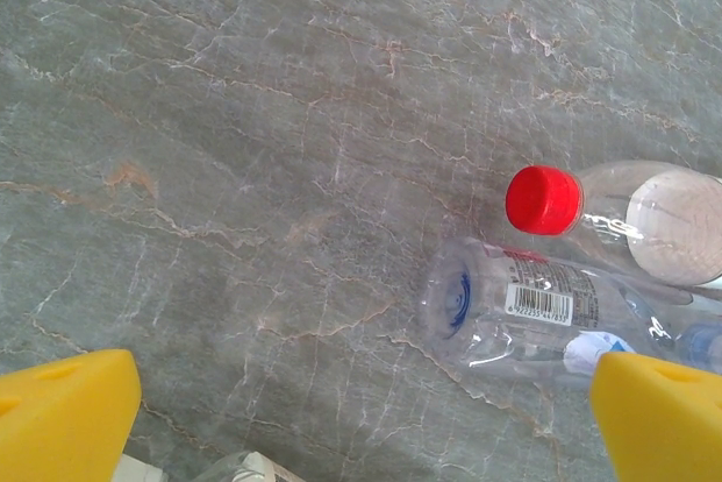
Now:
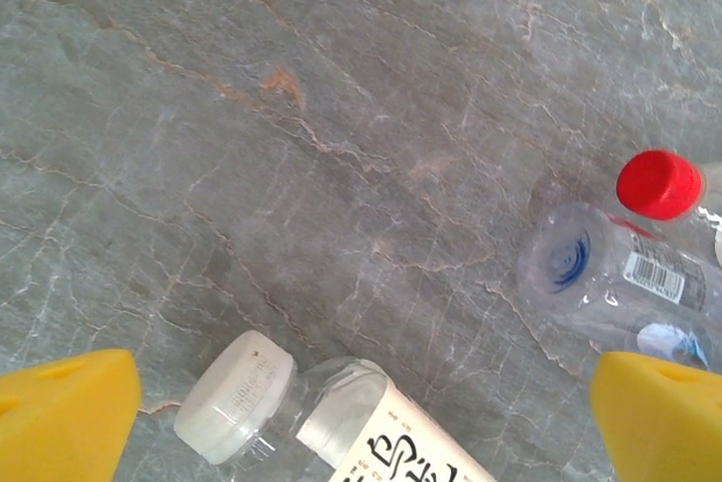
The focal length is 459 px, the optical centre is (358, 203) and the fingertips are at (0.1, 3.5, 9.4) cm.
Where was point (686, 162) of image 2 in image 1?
[561, 173]
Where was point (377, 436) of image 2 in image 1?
out of view
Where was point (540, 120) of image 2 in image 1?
[419, 155]
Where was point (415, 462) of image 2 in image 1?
out of view
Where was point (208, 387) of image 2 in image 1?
out of view
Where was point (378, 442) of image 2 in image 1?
out of view
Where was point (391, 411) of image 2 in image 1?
out of view
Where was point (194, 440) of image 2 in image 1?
out of view
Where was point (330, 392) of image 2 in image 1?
out of view
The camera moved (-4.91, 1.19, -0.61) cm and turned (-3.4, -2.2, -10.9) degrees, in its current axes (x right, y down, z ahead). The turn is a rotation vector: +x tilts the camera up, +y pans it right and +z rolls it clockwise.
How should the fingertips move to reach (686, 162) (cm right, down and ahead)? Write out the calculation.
Same point in image 1: (561, 173)
Lens distortion: small
With the camera's turn undone = (561, 173) rotated by (3.4, 2.2, 10.9) degrees = (588, 186)
Parallax in x = 588 − 686 = -98 px
Pixels from centre = 588 − 358 = 230 px
Depth = (focal length × move right − pixels from centre × move ahead) ÷ parallax = (459 × (-4.91) − 230 × (-0.61)) ÷ (-98) = (-2253.69 − (-140.3)) ÷ (-98) = -2113.39 ÷ (-98) = 21.6 cm
Right of the camera ≈ 15.7 cm
Down from the camera ≈ -2.0 cm
From the fingertips = (right, down, depth) − fingertips = (15.7, -2.0, 21.6) − (0.1, 3.5, 9.4) = (15.6, -5.5, 12.2) cm
Is that point where the fingertips would close? no
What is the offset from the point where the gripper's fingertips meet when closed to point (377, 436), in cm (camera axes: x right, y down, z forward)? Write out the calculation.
Same point in image 1: out of view, so can't triangulate
Depth ≈ 14.5 cm
Right of the camera = (x − centre x) × depth ÷ focal length = (377 − 358) × 14.5 ÷ 459 = 0.6 cm
Down from the camera = (y − centre y) × depth ÷ focal length = (436 − 203) × 14.5 ÷ 459 = 7.4 cm
From the fingertips = (right, down, depth) − fingertips = (0.6, 7.4, 14.5) − (0.1, 3.5, 9.4) = (0.5, 3.9, 5.1) cm
Is that point where the fingertips would close? no
